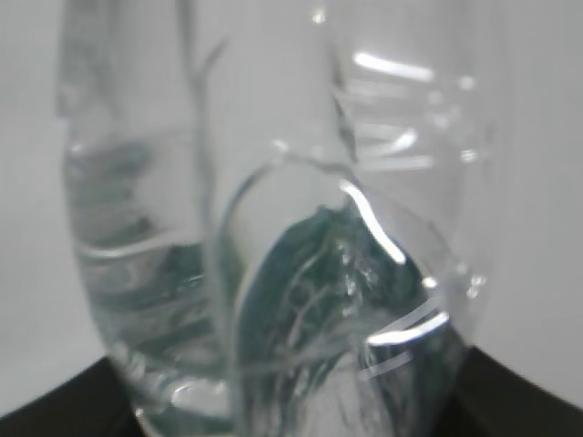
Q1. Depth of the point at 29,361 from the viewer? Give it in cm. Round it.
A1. Close to 25 cm.

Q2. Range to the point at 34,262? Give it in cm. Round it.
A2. I'd say 25 cm.

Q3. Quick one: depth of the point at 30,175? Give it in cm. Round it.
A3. I'd estimate 24 cm.

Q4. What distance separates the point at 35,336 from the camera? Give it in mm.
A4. Somewhere near 250 mm.

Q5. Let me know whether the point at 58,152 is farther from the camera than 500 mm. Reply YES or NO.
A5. NO

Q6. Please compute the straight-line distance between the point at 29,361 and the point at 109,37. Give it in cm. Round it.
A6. I get 19 cm.

